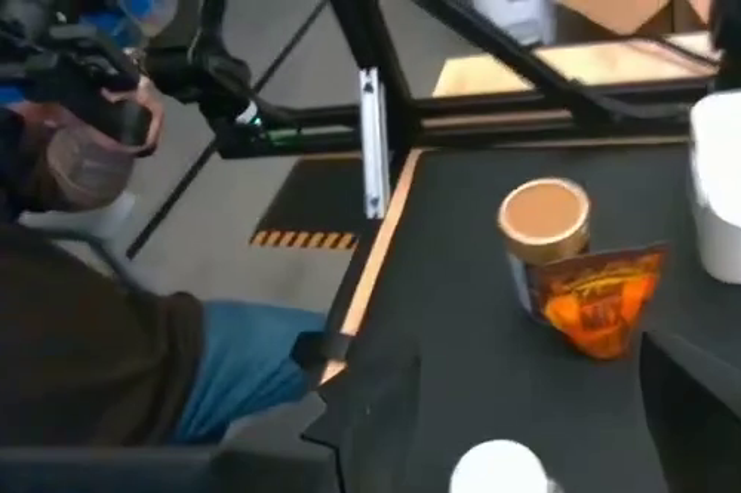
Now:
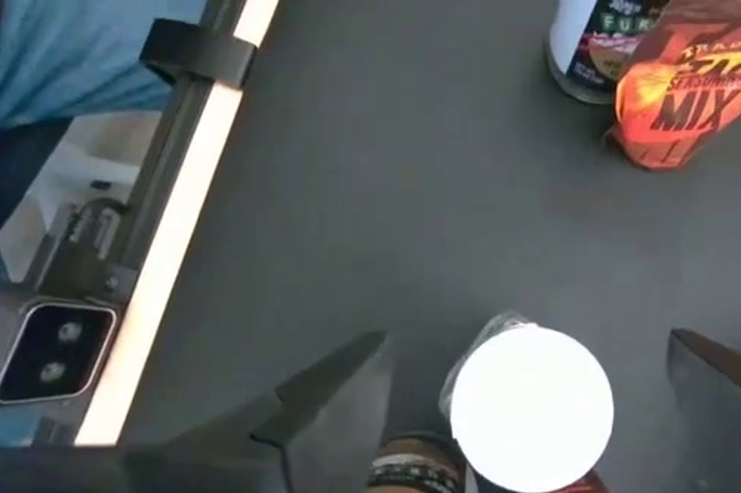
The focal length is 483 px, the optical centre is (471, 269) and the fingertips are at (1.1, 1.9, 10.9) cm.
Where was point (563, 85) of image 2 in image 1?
[534, 319]
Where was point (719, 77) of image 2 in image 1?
[600, 295]
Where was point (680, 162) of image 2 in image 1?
[623, 348]
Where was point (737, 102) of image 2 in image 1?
[628, 306]
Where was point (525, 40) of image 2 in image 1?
[505, 300]
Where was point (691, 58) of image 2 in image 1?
[572, 290]
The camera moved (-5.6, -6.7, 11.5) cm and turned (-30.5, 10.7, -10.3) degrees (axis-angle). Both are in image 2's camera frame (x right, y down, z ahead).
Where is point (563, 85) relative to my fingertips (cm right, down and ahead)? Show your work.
Match in image 1: (534, 319)
Lens distortion: small
With the camera's turn undone = (534, 319) rotated by (30.5, -10.7, 10.3) degrees = (457, 52)
Disparity in x = 457 − 563 = -106 px
Pixels from centre = 457 − 471 = -14 px
Depth = (focal length × move right − pixels from centre × move ahead) ÷ disparity = (483 × (-5.6) − (-14) × 11.5) ÷ (-106) = (-2704.8 − (-161)) ÷ (-106) = -2543.8 ÷ (-106) = 24.0 cm
Right of the camera = (x − centre x) × depth ÷ focal length = (563 − 471) × 24.0 ÷ 483 = 4.6 cm
Down from the camera = (y − centre y) × depth ÷ focal length = (85 − 269) × 24.0 ÷ 483 = -9.1 cm
Offset = (right, down, depth) − fingertips = (4.6, -9.1, 24.0) − (1.1, 1.9, 10.9) = (3.5, -11.0, 13.1) cm
Would the fingertips close on that exact spot? no
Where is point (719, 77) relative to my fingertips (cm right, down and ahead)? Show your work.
Match in image 1: (600, 295)
Lens distortion: small
With the camera's turn undone = (600, 295) rotated by (30.5, -10.7, 10.3) degrees = (532, 41)
Disparity in x = 532 − 719 = -187 px
Pixels from centre = 532 − 471 = 61 px
Depth = (focal length × move right − pixels from centre × move ahead) ÷ disparity = (483 × (-5.6) − 61 × 11.5) ÷ (-187) = (-2704.8 − 701.5) ÷ (-187) = -3406.3 ÷ (-187) = 18.2 cm
Right of the camera ≈ 9.5 cm
Down from the camera ≈ -7.3 cm
Offset = (right, down, depth) − fingertips = (9.5, -7.3, 18.2) − (1.1, 1.9, 10.9) = (8.4, -9.2, 7.3) cm
Would the fingertips close on that exact spot? no
